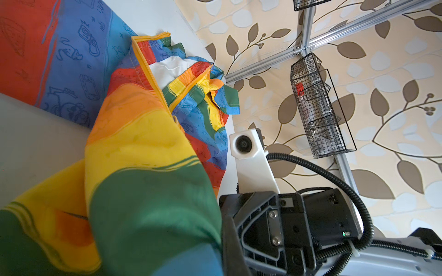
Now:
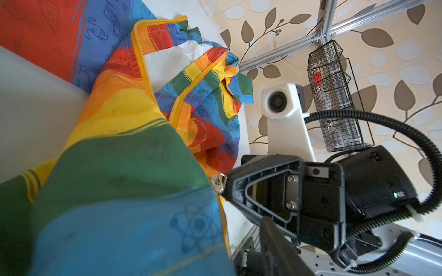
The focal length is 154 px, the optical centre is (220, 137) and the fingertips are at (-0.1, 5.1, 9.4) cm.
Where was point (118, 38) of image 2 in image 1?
[95, 57]
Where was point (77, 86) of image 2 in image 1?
[44, 110]
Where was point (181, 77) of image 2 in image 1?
[166, 92]
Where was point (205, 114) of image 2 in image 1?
[189, 129]
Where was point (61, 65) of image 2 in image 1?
[26, 88]
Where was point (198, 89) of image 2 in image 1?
[183, 104]
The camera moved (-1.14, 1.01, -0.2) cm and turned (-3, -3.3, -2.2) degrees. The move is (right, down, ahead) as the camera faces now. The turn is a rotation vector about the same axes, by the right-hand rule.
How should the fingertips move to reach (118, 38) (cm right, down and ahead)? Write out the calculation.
Same point in image 1: (95, 57)
Lens distortion: small
Without the rotation = (95, 57) rotated by (3, 3.3, 2.2) degrees = (109, 46)
Parallax in x = 109 - 118 = -9 px, too small to triangulate
Depth ~ 20.5 cm
Right of the camera ~ -13.6 cm
Down from the camera ~ -12.4 cm
Offset = (right, down, depth) - fingertips = (-13.6, -12.4, 20.5) - (-0.1, 5.1, 9.4) = (-13.5, -17.5, 11.1) cm
Between the fingers? no
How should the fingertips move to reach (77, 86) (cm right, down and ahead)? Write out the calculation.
Same point in image 1: (44, 110)
Lens distortion: small
Without the rotation = (44, 110) rotated by (3, 3.3, 2.2) degrees = (63, 97)
Parallax in x = 63 - 77 = -14 px
Pixels from centre = 63 - 220 = -157 px
Depth = (focal length * move right - pixels from centre * move ahead) / parallax = (154 * (-1.14) - (-157) * (-0.2)) / (-14) = (-175.56 - 31.4) / (-14) = -206.96 / (-14) = 14.8 cm
Right of the camera ~ -13.9 cm
Down from the camera ~ -4.6 cm
Offset = (right, down, depth) - fingertips = (-13.9, -4.6, 14.8) - (-0.1, 5.1, 9.4) = (-13.8, -9.7, 5.4) cm
Between the fingers? no
